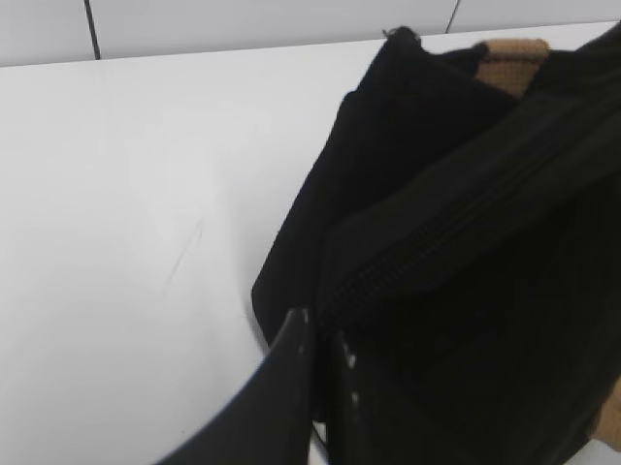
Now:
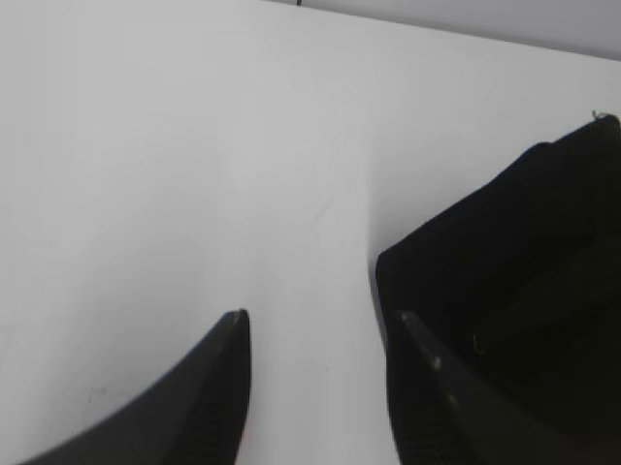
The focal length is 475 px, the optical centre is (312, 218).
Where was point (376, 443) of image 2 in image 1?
out of view
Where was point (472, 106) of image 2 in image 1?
[285, 104]
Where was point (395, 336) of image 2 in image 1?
on the gripper
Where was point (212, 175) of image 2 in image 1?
out of view
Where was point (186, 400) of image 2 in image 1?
on the gripper
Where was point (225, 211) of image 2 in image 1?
[22, 299]
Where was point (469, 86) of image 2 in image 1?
[277, 87]
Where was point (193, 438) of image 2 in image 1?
on the gripper
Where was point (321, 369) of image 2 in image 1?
hidden
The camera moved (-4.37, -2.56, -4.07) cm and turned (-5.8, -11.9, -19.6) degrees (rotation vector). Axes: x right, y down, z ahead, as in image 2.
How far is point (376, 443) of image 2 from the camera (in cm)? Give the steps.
Same point in image 1: out of view, so can't triangulate
Depth ≈ 27.9 cm
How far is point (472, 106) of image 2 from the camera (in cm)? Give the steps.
Same point in image 1: (285, 104)
Lens distortion: small
Corrected for the turn = (285, 104) rotated by (5.8, 11.9, 19.6) degrees = (434, 64)
Parallax in y = 64 - 106 = -42 px
Pixels from centre = 64 - 218 = -154 px
Depth = (focal length · move down - pixels from centre · move ahead) / parallax = (475 · (-2.56) - (-154) · (-4.07)) / (-42) = (-1216 - 626.78) / (-42) = -1842.78 / (-42) = 43.9 cm
